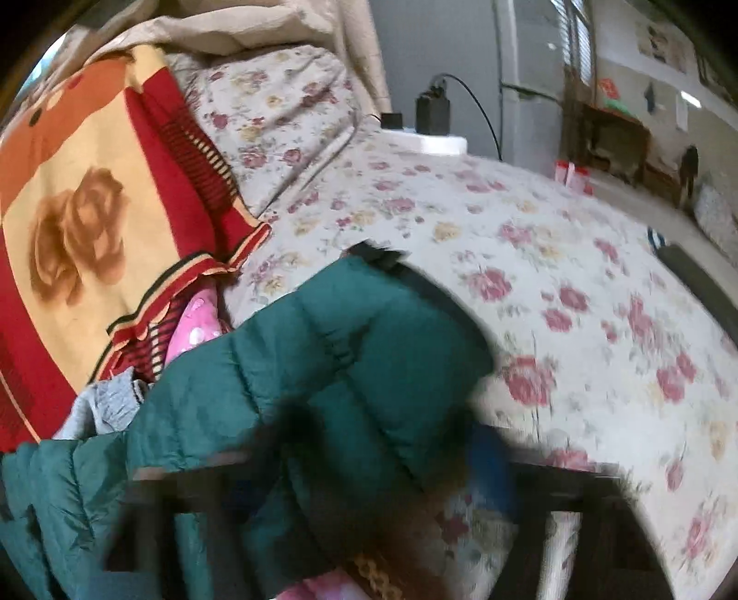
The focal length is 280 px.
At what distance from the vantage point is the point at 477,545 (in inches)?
3.57

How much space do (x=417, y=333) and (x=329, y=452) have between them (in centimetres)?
6.6

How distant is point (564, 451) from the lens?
0.098 meters

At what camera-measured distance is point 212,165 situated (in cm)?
26.1

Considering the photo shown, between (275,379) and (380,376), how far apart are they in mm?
52

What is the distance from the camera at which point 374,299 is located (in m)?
0.146

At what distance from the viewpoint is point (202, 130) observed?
0.237 meters

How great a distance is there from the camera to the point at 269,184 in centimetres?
32.6

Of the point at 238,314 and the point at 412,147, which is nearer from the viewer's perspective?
the point at 238,314

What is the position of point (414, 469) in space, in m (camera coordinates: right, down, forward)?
(0.018, 0.059, 0.107)

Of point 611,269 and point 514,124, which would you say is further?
point 514,124

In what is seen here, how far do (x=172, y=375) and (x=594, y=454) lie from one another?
24.1 cm

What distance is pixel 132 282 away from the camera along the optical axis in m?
0.201

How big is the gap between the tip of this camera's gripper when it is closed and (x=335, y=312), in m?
0.051

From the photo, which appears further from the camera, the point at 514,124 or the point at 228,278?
the point at 514,124

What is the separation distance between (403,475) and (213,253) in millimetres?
263

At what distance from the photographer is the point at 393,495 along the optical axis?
0.339 feet

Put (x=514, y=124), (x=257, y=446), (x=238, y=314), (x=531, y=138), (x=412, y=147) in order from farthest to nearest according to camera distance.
(x=531, y=138) > (x=514, y=124) > (x=412, y=147) > (x=238, y=314) > (x=257, y=446)

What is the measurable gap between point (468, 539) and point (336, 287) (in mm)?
145

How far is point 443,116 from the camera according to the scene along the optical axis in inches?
15.16

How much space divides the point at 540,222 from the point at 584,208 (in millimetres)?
88

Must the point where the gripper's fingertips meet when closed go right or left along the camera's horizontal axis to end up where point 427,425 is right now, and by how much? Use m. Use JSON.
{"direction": "right", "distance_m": 0.022}

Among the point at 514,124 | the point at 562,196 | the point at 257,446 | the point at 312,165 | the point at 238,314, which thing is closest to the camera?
the point at 257,446

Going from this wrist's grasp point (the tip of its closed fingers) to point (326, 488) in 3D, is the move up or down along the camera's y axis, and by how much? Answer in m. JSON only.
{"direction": "down", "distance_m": 0.030}

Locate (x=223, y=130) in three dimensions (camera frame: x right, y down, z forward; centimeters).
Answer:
(-19.2, -25.5, 26.7)

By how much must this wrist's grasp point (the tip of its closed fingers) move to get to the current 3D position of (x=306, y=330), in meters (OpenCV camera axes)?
(-0.034, -0.035, 0.014)

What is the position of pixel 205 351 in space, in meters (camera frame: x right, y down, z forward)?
(-0.102, 0.015, 0.153)
